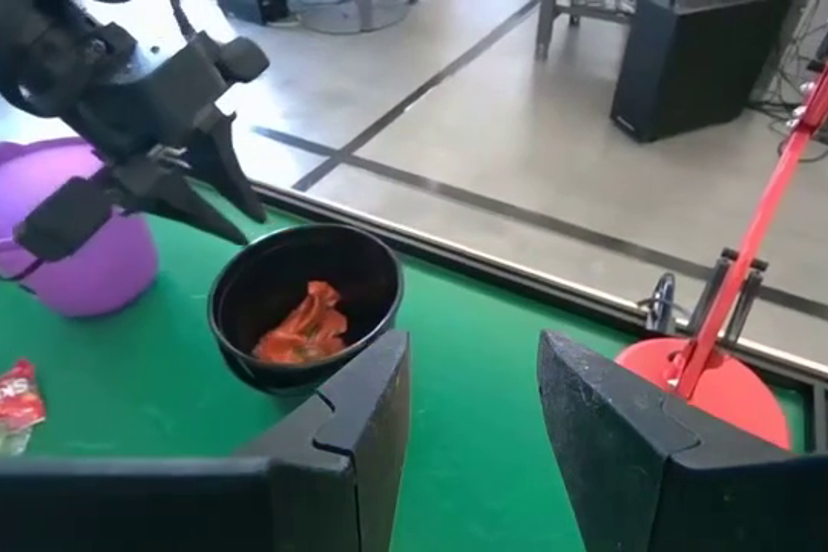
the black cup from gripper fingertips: 35.3cm.
